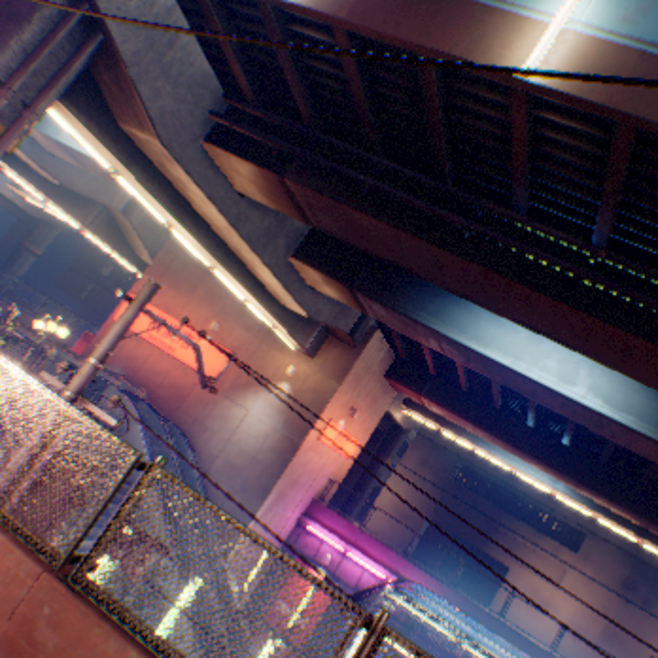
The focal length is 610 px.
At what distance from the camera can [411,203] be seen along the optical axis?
12550 mm

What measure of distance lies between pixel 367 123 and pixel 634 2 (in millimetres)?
5399

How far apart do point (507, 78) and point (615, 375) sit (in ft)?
30.6

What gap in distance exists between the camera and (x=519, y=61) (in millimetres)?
9180

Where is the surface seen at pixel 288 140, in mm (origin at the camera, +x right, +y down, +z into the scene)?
(-803, -4303, 14710)

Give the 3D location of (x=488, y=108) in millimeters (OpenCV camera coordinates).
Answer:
(2848, -3833, 10562)

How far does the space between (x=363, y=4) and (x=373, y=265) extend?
9130 mm

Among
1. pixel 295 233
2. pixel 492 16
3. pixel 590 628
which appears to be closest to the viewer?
pixel 492 16

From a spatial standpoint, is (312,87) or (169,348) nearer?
(312,87)

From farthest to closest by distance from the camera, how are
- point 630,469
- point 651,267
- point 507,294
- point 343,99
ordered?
point 630,469
point 343,99
point 507,294
point 651,267

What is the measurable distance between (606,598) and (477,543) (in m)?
10.1

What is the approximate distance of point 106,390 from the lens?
80.2 ft

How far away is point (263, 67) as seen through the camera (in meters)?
14.2

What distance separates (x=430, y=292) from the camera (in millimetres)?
18054

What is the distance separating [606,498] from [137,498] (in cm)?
2365

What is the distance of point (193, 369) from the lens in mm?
28721

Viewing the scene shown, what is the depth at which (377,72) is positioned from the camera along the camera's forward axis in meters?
11.7

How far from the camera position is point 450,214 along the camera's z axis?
1211cm

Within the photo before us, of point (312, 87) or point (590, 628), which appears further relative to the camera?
point (590, 628)

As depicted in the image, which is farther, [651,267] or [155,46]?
[155,46]

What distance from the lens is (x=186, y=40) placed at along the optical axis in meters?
14.0

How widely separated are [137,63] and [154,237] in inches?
859

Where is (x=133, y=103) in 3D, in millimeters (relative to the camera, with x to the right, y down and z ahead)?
(-3988, -4743, 14165)
